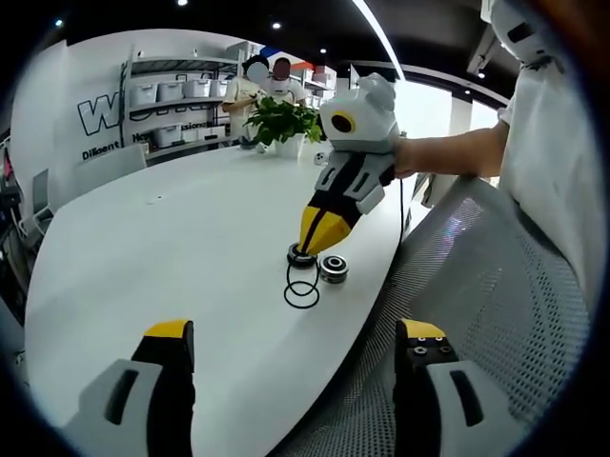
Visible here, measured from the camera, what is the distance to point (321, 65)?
3.563m

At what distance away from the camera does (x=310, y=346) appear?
18.2cm

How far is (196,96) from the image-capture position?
64.50 inches

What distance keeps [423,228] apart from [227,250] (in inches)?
13.38

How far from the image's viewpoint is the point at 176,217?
0.385 m

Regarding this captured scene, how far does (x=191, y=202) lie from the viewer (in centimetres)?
45.2

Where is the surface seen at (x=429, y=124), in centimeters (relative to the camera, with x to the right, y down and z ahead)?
(332.1, -280.8, 387.0)

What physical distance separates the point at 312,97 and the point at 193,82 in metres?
2.672

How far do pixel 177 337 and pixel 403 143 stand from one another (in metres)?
0.286

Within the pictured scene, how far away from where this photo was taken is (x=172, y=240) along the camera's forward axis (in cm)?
31.4

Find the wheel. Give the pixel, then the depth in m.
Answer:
[333,268], 0.261 m

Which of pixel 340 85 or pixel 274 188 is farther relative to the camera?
pixel 340 85

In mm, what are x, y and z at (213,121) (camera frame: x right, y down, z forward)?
(-1291, -1650, 2456)

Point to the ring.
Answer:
(300,256)

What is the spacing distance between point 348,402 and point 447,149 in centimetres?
33.7

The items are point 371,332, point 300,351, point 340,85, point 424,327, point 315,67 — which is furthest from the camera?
point 340,85

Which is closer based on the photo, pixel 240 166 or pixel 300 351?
pixel 300 351

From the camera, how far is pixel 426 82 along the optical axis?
332.6 centimetres

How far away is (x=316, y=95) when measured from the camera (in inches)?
151.89
